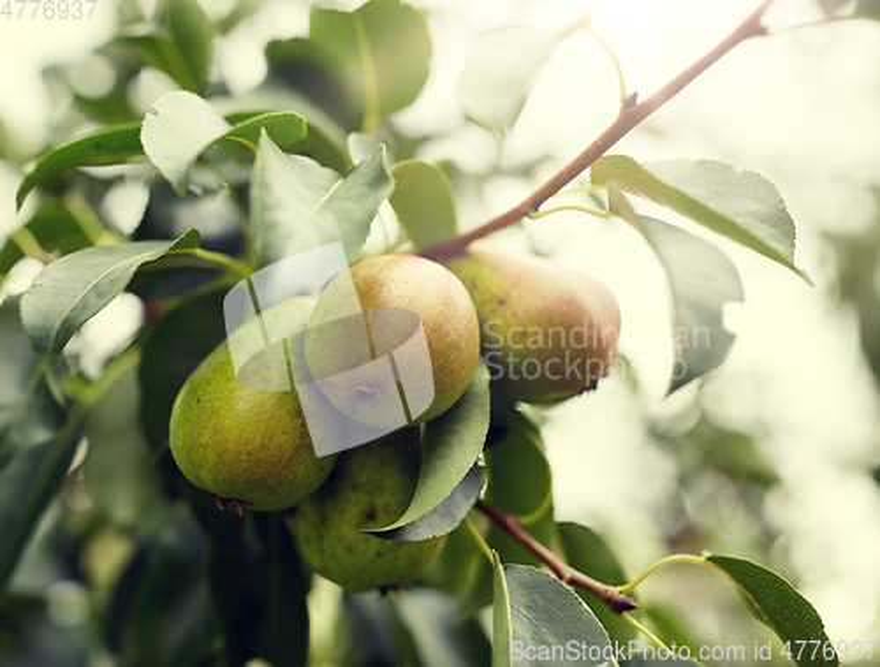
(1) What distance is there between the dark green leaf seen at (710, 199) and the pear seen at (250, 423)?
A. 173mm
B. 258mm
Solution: A. 173mm
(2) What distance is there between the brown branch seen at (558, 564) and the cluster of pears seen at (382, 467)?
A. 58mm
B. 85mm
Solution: B. 85mm
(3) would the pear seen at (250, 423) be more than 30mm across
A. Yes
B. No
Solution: A. Yes
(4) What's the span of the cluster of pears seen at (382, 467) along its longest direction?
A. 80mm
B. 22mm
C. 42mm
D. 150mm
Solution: D. 150mm
